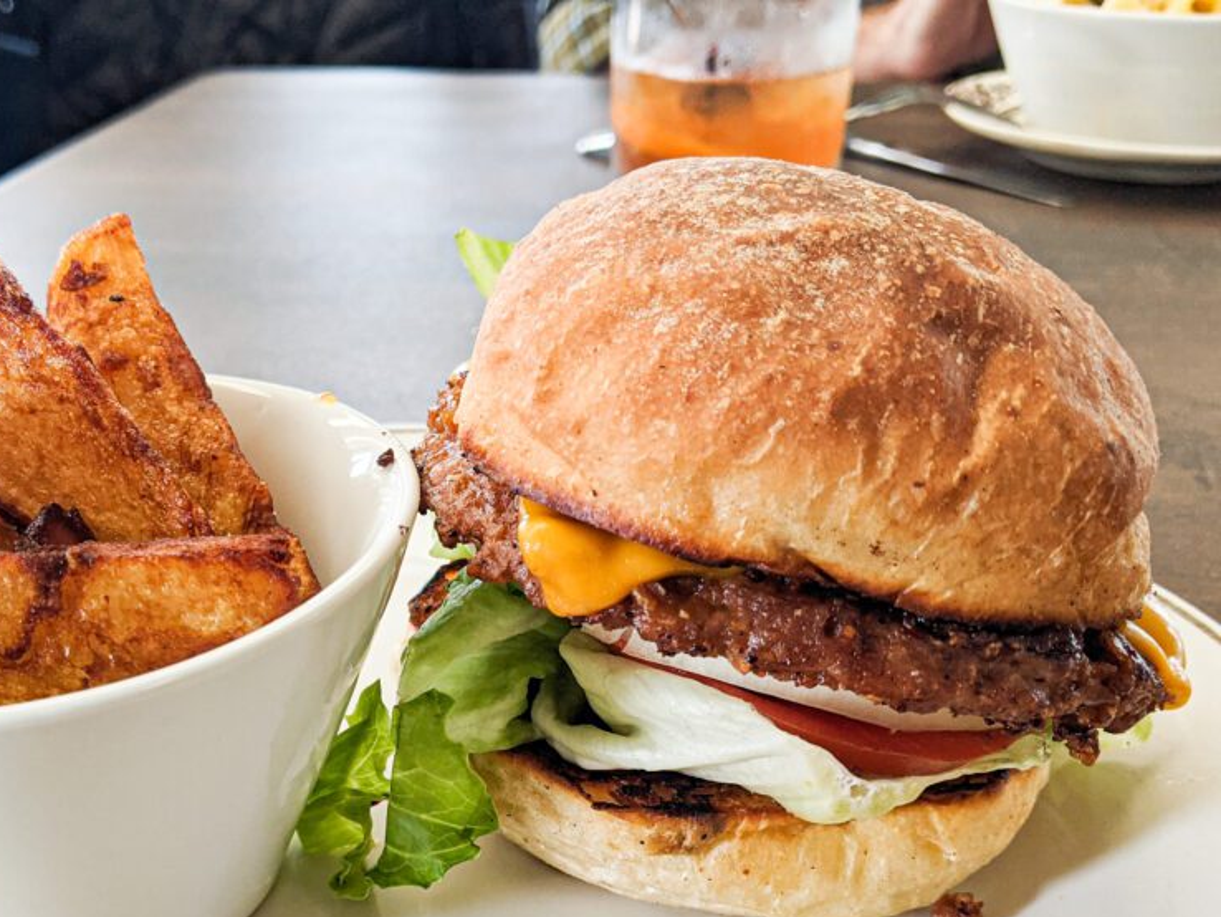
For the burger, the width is 12.1cm.
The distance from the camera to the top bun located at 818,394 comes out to 33.5cm.
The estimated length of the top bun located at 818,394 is 10.4cm.
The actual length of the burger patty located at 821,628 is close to 11.5cm.
